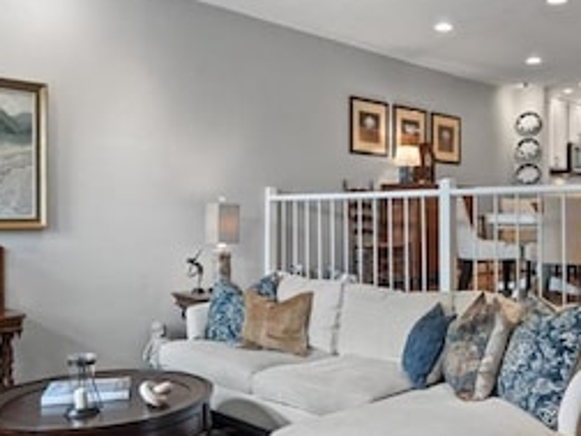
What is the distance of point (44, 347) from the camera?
177 inches

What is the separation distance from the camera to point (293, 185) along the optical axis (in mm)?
5821

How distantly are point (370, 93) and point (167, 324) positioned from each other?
3022 millimetres

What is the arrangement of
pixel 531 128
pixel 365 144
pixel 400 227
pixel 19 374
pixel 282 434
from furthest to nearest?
pixel 531 128 → pixel 365 144 → pixel 400 227 → pixel 19 374 → pixel 282 434

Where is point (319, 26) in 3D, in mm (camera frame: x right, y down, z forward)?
(289, -1674, 5756)

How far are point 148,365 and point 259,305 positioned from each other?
4.11 ft

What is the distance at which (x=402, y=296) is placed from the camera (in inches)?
141

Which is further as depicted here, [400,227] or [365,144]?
[365,144]

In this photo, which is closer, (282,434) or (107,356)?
(282,434)

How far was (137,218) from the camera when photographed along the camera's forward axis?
4925mm

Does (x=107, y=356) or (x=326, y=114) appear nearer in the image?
(x=107, y=356)

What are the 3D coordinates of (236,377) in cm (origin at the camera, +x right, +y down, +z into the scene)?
(-27, 86, 355)

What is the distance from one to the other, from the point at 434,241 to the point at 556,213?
1.34 metres

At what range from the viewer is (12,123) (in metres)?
4.40

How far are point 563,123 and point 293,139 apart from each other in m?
4.86

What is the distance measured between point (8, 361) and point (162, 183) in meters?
1.64

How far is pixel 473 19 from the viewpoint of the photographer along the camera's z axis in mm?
5356

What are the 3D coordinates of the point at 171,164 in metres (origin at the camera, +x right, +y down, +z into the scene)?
(-0.85, -0.39, 5.09)

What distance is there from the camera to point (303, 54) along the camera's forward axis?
232 inches

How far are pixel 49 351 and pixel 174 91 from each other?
2.04 m

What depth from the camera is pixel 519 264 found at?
4485 millimetres

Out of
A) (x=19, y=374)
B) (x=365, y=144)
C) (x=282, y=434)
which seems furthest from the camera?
(x=365, y=144)

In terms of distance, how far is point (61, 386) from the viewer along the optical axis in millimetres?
2999
